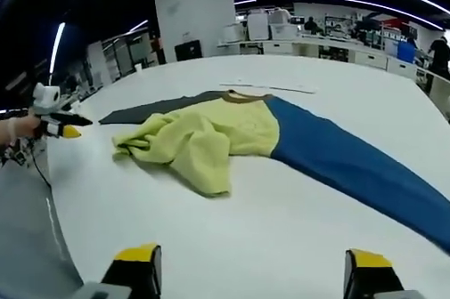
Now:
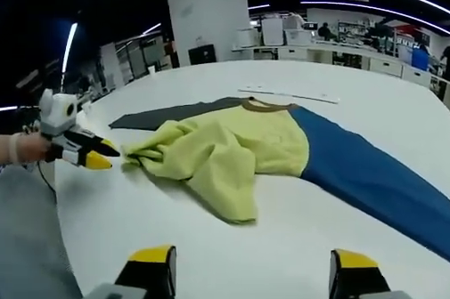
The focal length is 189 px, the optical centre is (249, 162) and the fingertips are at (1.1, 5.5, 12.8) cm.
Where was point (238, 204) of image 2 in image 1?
[214, 181]
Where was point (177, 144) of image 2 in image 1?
[161, 133]
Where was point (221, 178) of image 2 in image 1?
[200, 160]
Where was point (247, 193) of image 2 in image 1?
[223, 173]
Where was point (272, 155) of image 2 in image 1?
[245, 138]
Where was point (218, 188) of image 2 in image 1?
[197, 167]
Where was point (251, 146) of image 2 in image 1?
[226, 131]
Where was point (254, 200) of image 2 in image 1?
[229, 178]
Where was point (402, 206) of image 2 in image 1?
[370, 183]
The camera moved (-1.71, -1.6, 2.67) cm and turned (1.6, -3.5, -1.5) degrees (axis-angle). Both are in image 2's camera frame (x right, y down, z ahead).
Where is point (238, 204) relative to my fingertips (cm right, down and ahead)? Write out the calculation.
In image 1: (214, 181)
Lens distortion: small
With the camera's turn undone = (214, 181) rotated by (-1.6, 3.5, 1.5) degrees = (225, 185)
Disparity in y = 185 - 204 = -19 px
Pixels from centre = 185 - 162 = 23 px
Depth = (focal length * move down - pixels from centre * move ahead) / disparity = (189 * (-1.6) - 23 * 2.67) / (-19) = (-302.4 - 61.41) / (-19) = -363.81 / (-19) = 19.1 cm
Right of the camera = (x - centre x) * depth / focal length = (238 - 249) * 19.1 / 189 = -1.1 cm
Down from the camera = (y - centre y) * depth / focal length = (204 - 162) * 19.1 / 189 = 4.2 cm
From the fingertips = (right, down, depth) - fingertips = (-1.1, 4.2, 19.1) - (1.1, 5.5, 12.8) = (-2.2, -1.3, 6.3) cm
Would the fingertips close on that exact spot? no
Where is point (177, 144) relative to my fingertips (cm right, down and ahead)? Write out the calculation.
In image 1: (161, 133)
Lens distortion: small
With the camera's turn undone = (161, 133) rotated by (-1.6, 3.5, 1.5) degrees = (176, 137)
Disparity in y = 137 - 144 = -7 px, too small to triangulate
Estimated depth ~ 22.7 cm
Right of the camera ~ -9.1 cm
Down from the camera ~ -2.3 cm
From the fingertips = (right, down, depth) - fingertips = (-9.1, -2.3, 22.7) - (1.1, 5.5, 12.8) = (-10.2, -7.8, 9.9) cm
Would the fingertips close on that exact spot? no
